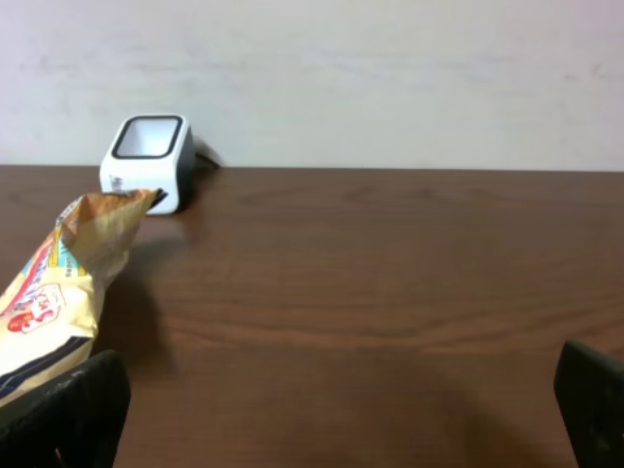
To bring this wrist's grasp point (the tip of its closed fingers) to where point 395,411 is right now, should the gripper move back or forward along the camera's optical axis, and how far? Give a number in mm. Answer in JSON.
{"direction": "forward", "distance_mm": 179}

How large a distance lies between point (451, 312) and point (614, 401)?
287mm

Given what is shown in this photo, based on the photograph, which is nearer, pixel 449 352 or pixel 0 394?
pixel 0 394

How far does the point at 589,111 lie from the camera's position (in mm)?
537

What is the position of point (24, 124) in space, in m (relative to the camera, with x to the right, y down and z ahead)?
(-0.402, -0.154, 0.605)

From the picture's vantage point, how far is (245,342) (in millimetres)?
332

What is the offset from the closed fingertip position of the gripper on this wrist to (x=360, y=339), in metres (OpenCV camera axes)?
(0.034, 0.048, 0.234)

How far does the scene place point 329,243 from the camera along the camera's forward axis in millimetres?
449

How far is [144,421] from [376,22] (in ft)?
1.558

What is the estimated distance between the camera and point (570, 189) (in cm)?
54.3

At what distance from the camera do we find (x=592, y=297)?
0.360 metres

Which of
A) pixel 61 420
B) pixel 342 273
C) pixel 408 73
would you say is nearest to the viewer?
pixel 61 420

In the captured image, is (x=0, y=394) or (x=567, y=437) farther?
(x=567, y=437)

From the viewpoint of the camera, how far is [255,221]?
496mm

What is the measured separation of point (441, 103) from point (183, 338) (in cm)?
42.7

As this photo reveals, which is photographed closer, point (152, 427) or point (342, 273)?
point (152, 427)

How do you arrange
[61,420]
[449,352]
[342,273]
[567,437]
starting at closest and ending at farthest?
1. [61,420]
2. [567,437]
3. [449,352]
4. [342,273]

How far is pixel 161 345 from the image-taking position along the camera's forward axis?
333 millimetres

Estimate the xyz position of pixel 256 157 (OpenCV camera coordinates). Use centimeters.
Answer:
(-7.8, -10.9, 60.9)

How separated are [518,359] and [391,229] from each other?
20.1 centimetres

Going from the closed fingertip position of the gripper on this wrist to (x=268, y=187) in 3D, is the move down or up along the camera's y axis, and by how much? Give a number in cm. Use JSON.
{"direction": "up", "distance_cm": 9.7}

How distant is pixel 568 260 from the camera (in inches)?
16.09

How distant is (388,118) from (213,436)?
1.444 ft

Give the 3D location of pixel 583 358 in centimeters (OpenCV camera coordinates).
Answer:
(5.5, 2.5, 8.2)

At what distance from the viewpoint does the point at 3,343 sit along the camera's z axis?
226mm

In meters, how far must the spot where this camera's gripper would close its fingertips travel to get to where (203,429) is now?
0.210

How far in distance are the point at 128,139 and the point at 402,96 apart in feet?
1.136
